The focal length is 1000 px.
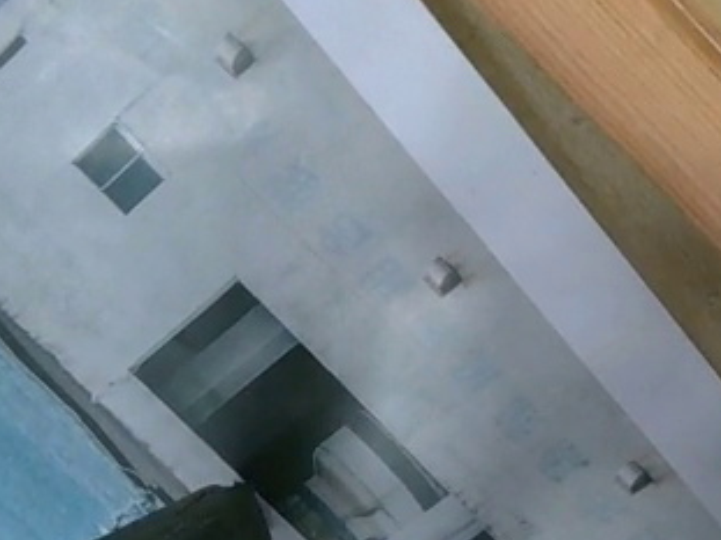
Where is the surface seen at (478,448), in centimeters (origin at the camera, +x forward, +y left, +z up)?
(14.7, -1.7, -2.6)

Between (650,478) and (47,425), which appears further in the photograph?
(47,425)

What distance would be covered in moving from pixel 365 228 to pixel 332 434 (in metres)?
0.032

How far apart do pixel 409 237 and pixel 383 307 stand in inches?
0.43

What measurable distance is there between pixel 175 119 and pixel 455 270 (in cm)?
4.2

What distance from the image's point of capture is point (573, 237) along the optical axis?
0.135 m

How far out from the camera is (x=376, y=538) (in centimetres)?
15.5

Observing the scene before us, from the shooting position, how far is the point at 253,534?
0.151 meters

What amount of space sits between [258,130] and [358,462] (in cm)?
5.0

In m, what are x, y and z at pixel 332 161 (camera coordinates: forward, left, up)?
(0.141, 0.003, 0.015)

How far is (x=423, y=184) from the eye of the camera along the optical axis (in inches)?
5.44

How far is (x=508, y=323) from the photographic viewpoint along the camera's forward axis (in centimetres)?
14.0

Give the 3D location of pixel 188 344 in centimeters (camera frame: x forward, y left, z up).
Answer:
(15.4, 2.4, -1.1)

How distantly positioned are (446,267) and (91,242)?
5.0 cm

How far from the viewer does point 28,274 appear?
15.6cm

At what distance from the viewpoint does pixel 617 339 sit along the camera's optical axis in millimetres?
137

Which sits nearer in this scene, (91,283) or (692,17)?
(692,17)

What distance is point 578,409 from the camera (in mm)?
141

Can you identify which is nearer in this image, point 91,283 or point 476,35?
point 476,35

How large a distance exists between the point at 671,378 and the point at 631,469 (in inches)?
0.61

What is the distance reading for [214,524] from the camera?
136 millimetres
